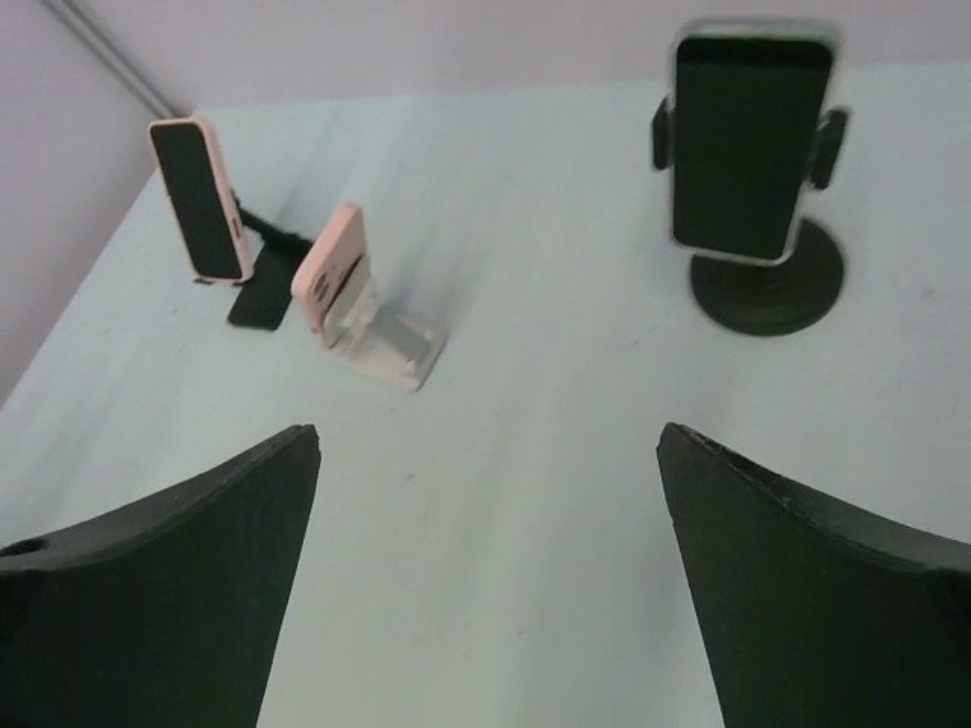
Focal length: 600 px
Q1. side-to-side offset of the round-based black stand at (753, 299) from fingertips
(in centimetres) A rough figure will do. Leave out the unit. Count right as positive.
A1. +20

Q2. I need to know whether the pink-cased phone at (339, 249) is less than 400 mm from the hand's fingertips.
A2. Yes

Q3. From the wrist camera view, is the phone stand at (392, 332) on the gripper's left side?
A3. Yes

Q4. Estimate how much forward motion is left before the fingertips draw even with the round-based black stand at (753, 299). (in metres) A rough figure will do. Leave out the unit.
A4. 0.24

